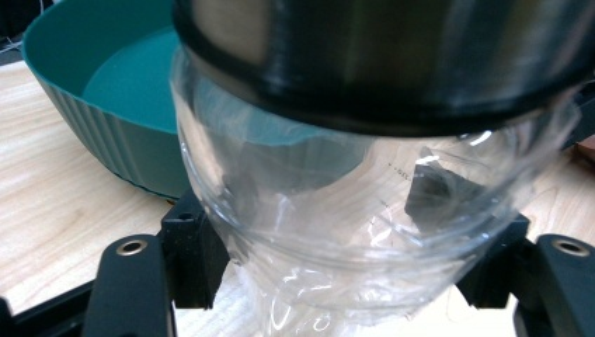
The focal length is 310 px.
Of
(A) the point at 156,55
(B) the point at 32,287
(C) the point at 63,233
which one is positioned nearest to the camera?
(B) the point at 32,287

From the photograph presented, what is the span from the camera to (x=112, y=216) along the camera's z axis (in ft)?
0.73

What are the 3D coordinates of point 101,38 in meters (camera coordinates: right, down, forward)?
(-0.183, -0.122, 0.283)

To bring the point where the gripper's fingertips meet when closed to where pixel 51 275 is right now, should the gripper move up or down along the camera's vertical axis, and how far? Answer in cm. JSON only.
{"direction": "down", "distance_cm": 6.1}

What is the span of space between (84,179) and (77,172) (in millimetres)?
11

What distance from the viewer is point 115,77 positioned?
28.1 centimetres

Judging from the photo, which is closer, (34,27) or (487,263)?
(487,263)

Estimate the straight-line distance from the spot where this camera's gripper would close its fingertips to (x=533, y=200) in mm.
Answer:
245

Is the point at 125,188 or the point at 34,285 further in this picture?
the point at 125,188

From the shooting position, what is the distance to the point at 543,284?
62 millimetres

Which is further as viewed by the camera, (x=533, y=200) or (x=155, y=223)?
(x=533, y=200)

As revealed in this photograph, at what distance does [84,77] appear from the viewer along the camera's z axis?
26.4 cm

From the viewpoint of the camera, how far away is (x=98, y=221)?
220 mm

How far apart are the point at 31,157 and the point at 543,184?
446 millimetres

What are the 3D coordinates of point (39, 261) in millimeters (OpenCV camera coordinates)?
(-170, 61, 199)

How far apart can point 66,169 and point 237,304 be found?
18.2 cm

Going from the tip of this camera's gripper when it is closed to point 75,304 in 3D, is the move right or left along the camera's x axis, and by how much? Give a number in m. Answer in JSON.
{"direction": "left", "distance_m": 0.057}

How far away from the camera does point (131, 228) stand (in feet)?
0.72

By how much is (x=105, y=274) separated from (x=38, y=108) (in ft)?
1.05

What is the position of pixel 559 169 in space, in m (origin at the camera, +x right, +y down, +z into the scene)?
(0.248, 0.000, 0.287)

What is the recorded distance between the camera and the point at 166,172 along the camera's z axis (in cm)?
17.4

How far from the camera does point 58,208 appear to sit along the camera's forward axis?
0.22 metres

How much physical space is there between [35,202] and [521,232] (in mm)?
293

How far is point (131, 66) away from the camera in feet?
0.97

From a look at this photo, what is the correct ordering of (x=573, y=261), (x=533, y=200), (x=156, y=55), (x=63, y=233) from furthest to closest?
(x=156, y=55) → (x=533, y=200) → (x=63, y=233) → (x=573, y=261)

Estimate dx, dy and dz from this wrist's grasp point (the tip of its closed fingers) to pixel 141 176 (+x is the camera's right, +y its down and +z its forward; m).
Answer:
(-0.105, -0.003, 0.072)

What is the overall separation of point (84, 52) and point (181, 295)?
0.28 m
